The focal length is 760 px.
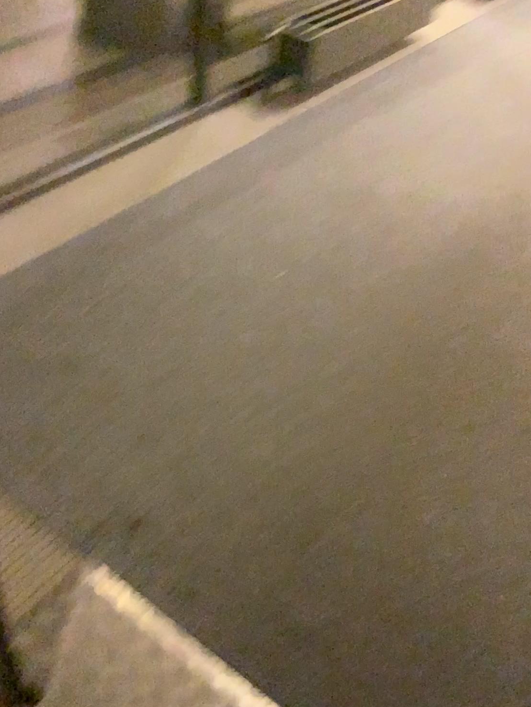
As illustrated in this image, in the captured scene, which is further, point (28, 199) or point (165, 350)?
point (28, 199)

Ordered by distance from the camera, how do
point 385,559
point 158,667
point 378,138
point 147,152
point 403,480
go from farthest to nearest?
point 378,138, point 147,152, point 403,480, point 385,559, point 158,667

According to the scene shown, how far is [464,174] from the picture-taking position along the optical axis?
3124 mm

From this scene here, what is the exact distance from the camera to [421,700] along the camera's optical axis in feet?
4.81

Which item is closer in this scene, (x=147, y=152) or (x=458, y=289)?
(x=458, y=289)

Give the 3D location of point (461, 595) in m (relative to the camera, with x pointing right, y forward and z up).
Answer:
(0.42, 1.65, -0.52)

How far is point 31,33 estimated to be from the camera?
387 cm

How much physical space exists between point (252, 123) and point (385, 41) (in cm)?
120

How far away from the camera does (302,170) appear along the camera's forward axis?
2.99m

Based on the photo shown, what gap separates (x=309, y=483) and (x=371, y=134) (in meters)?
1.97

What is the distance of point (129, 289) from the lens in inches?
91.6

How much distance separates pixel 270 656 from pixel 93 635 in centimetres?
35

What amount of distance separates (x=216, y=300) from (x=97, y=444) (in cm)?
67

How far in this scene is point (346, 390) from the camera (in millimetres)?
2091

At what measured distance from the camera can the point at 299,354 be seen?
2185 millimetres

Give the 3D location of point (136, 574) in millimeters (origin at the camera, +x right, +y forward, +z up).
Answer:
(-271, 1596, -466)

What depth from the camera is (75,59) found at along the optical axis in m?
3.68

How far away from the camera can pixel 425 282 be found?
251 cm

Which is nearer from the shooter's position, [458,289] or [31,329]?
[31,329]

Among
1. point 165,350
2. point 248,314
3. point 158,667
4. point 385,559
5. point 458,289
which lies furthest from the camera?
point 458,289

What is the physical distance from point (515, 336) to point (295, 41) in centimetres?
176

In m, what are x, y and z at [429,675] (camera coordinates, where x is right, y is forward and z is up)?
(0.32, 1.50, -0.63)

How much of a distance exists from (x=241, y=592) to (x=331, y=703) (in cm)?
28
